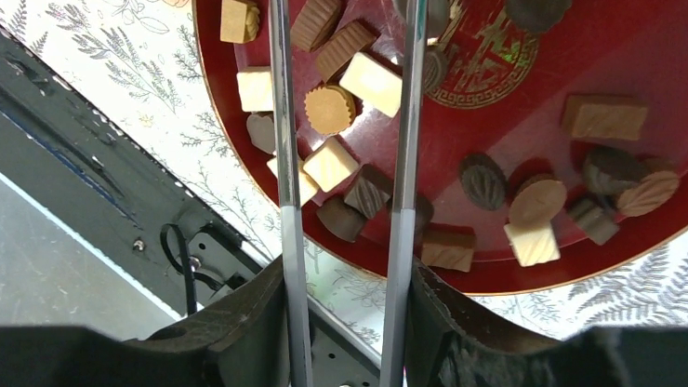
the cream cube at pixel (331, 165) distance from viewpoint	9.9 inches
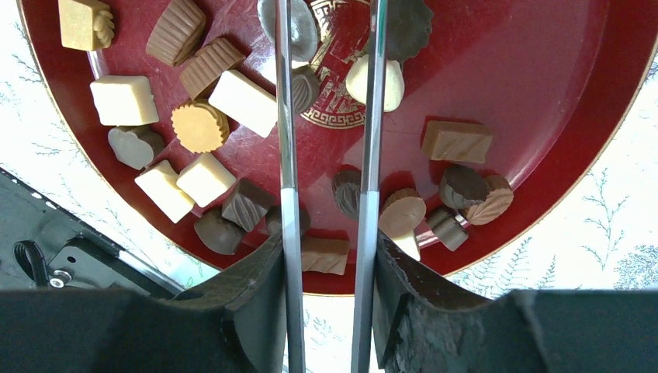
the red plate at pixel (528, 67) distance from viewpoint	7.3 inches
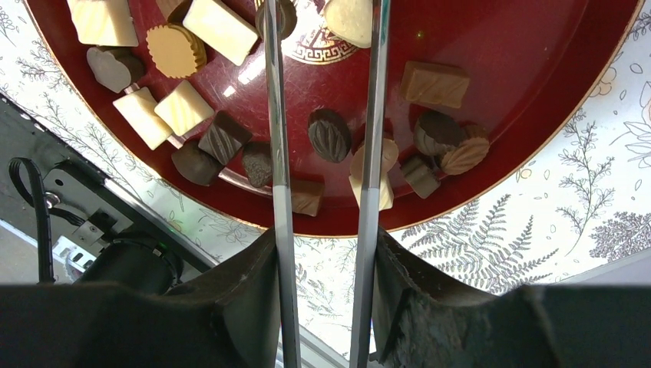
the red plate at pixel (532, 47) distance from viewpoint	7.3 inches
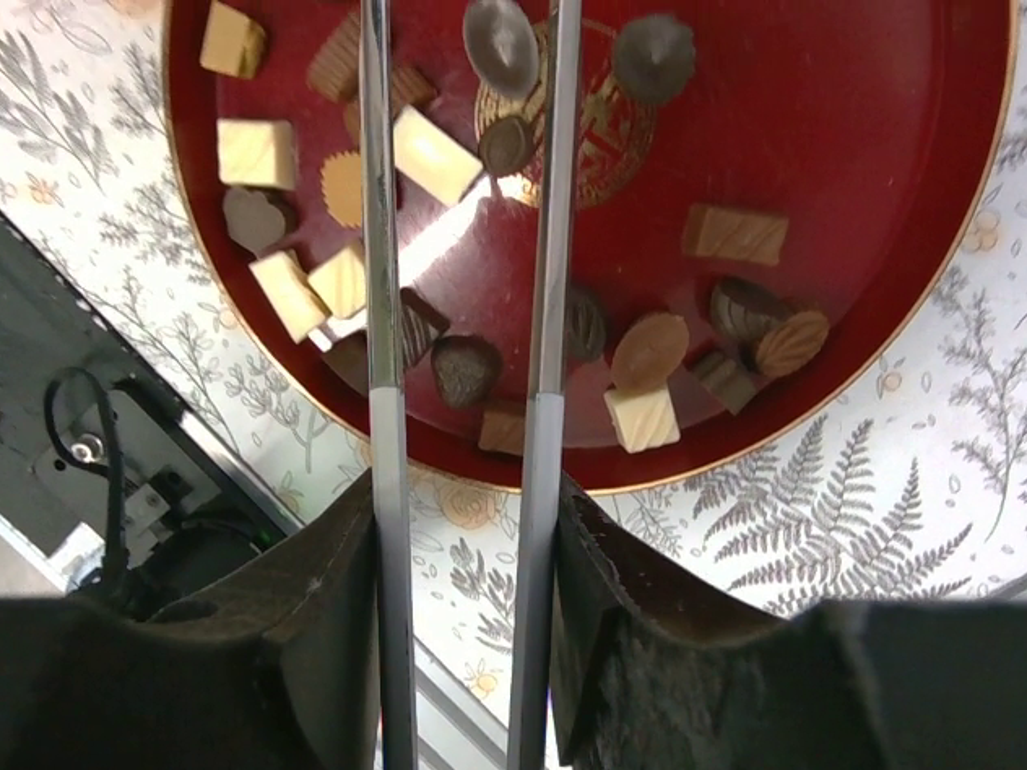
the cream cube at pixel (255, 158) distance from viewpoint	10.8 inches
